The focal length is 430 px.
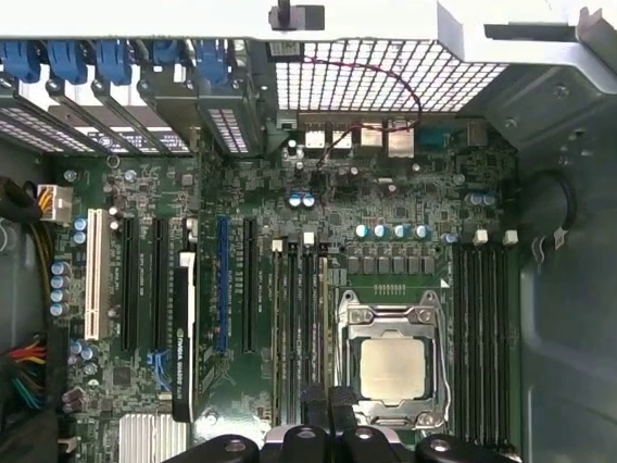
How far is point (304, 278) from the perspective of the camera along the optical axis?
0.293m

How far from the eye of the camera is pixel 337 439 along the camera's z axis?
11.9 centimetres

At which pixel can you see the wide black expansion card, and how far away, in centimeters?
(183, 330), 22.2 centimeters

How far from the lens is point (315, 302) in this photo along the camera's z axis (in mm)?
293

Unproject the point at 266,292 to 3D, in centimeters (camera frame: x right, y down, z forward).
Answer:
(-2.9, 4.2, 29.4)

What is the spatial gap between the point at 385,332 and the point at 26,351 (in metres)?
0.223

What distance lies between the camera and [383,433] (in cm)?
11.9

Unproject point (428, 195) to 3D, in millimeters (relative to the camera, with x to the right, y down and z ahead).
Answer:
(84, -25, 304)

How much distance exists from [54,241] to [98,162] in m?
0.062

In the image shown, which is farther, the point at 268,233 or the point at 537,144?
the point at 268,233

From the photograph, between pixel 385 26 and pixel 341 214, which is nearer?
pixel 385 26

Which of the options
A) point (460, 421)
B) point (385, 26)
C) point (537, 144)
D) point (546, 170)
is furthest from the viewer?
point (460, 421)

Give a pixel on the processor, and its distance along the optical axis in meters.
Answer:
(392,366), 0.286 meters

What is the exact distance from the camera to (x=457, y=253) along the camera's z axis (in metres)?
0.299

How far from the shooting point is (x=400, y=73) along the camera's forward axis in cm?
21.5

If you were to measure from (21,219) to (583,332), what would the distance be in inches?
12.79

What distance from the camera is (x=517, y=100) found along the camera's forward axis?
0.227 meters

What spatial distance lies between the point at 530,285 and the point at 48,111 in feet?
1.018

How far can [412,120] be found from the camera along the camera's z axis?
0.916 ft
